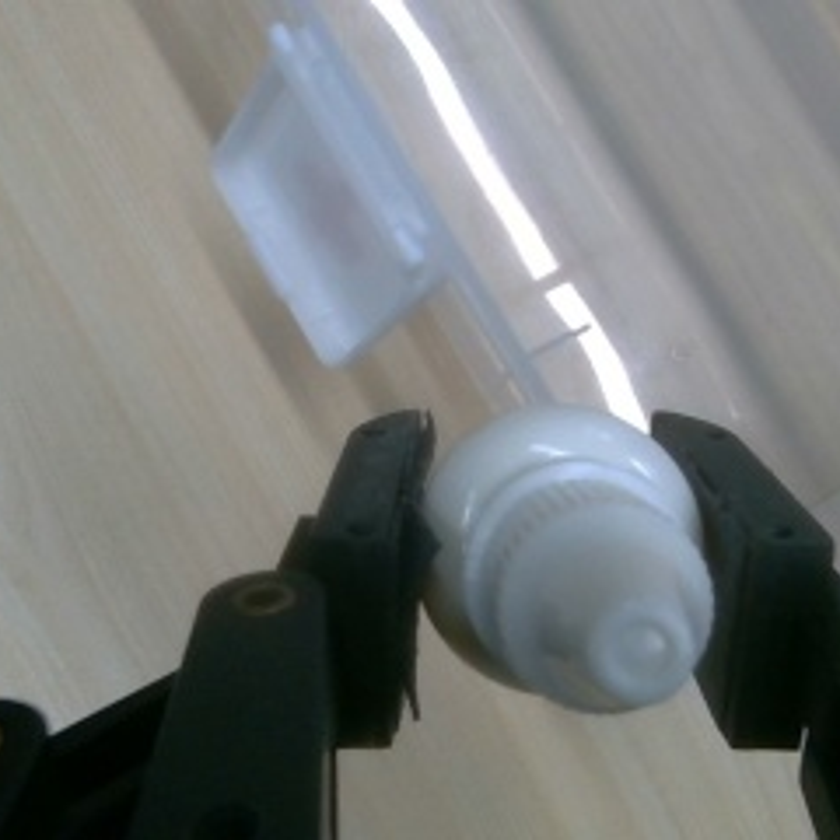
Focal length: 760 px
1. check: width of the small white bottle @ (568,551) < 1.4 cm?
No.
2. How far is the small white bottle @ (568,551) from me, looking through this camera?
2.7 in.
